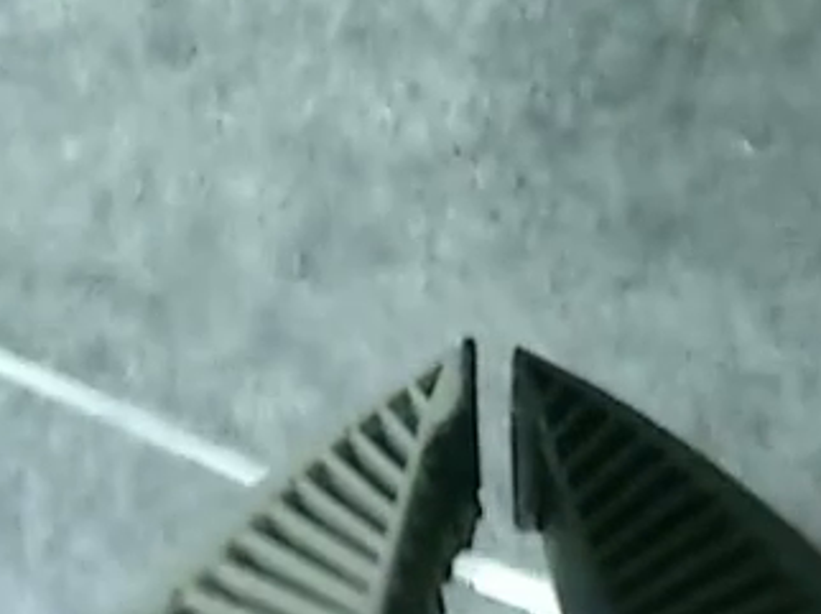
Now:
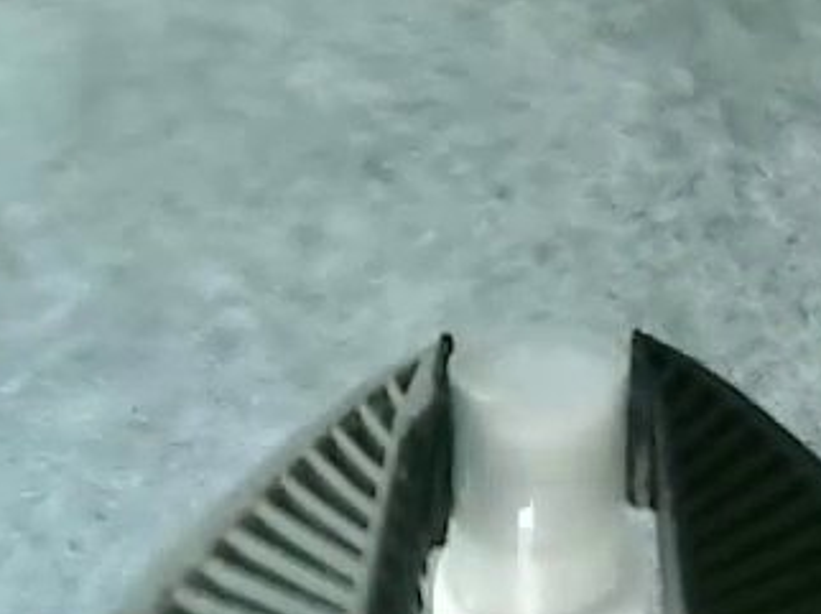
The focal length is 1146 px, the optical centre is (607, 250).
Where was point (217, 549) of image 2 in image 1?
on the gripper
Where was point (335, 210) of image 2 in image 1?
hidden
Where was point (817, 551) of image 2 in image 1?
on the gripper
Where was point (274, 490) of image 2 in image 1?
on the gripper
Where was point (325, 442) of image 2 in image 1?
on the gripper
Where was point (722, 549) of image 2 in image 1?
on the gripper
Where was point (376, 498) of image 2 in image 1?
on the gripper
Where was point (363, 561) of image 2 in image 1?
on the gripper
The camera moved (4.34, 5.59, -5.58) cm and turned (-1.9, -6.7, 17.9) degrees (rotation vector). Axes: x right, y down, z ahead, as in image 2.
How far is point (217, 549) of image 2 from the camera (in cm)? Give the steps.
Same point in image 1: it moves with the camera, so can't triangulate
Estimated depth ≈ 9.7 cm
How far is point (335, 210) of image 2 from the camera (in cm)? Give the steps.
Same point in image 1: hidden, so can't triangulate
Estimated depth ≈ 23.0 cm
